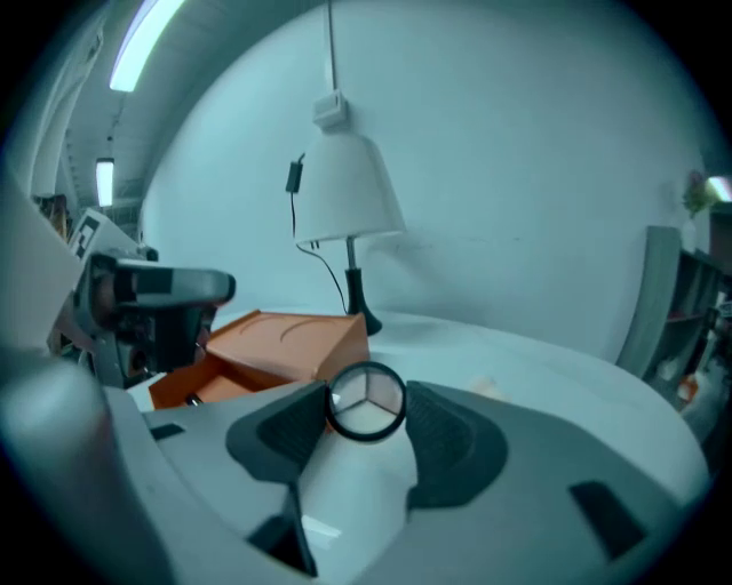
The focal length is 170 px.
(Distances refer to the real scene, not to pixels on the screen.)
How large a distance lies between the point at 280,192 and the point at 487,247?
62.2 centimetres

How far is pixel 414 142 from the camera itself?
13.05 inches

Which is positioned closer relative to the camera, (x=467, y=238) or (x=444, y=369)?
(x=444, y=369)

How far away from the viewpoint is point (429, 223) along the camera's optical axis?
38.6 centimetres

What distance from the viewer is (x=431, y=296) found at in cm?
43.4

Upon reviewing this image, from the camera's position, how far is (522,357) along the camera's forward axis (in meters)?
0.22

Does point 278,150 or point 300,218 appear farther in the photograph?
point 278,150

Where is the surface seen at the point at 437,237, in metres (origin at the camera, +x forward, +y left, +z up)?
(0.390, -0.168, 0.138)

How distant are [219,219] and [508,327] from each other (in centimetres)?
117.1

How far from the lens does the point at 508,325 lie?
38.5 cm

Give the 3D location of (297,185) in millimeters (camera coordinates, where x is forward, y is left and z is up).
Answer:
(286, 133, 207)

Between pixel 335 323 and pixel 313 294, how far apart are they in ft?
1.05

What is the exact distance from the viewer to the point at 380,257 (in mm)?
448

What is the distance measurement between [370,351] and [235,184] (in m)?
0.81

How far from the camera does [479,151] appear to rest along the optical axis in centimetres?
29.2

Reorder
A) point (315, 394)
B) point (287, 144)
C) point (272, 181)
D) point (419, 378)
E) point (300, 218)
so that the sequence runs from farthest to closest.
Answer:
point (272, 181)
point (287, 144)
point (300, 218)
point (419, 378)
point (315, 394)

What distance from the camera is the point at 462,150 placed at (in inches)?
12.00
